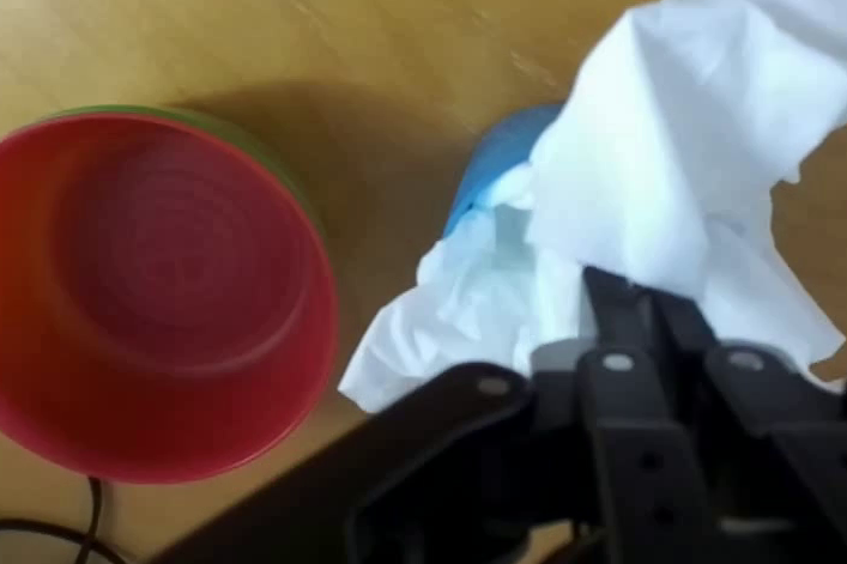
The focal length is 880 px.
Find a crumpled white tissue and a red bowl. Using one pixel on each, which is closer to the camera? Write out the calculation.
Crumpled white tissue: pixel (690, 121), depth: about 15.7 cm
Red bowl: pixel (175, 277), depth: about 29.8 cm
Comparison: 15.7 < 29.8
Closer: crumpled white tissue
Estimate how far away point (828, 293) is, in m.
0.319
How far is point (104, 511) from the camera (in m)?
0.343
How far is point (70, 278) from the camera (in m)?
0.295
